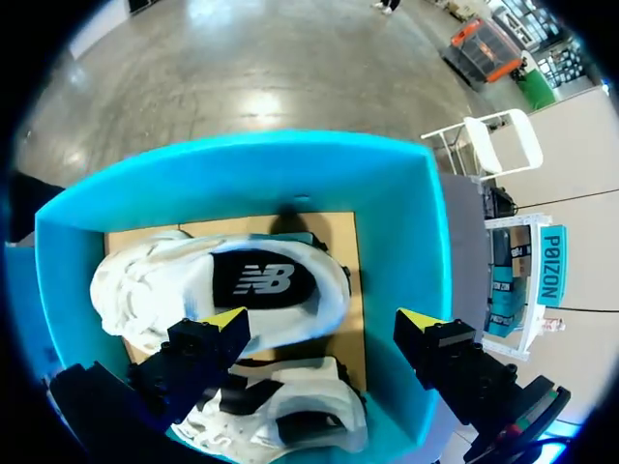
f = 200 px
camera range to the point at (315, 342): 0.229 m
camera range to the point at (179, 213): 0.161 m
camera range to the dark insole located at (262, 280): 0.174 m
